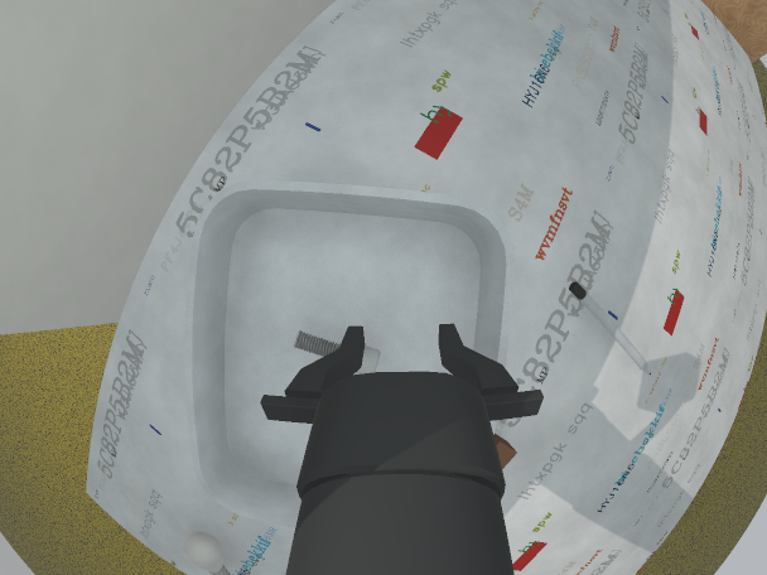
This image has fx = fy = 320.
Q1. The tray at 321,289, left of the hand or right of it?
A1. Left.

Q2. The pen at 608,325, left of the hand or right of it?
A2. Right.

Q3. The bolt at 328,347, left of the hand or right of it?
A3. Left.

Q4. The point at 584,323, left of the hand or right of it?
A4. Right.

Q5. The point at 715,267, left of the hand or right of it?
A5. Right.

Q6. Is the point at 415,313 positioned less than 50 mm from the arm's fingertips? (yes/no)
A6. Yes.

